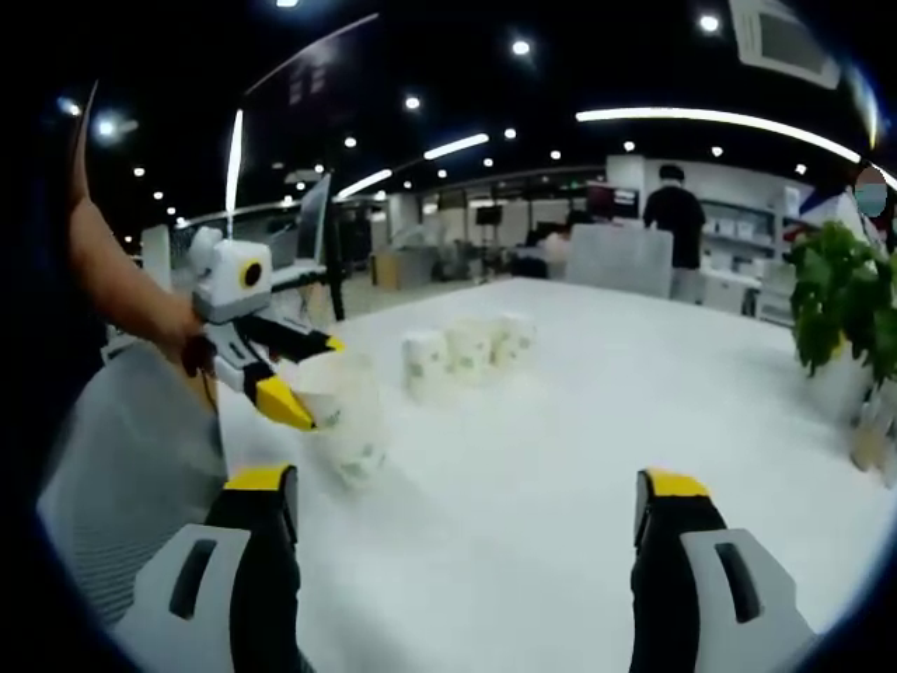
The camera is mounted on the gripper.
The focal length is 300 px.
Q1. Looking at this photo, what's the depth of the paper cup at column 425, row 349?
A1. approx. 34.4 cm

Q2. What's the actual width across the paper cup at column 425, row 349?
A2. approx. 6.0 cm

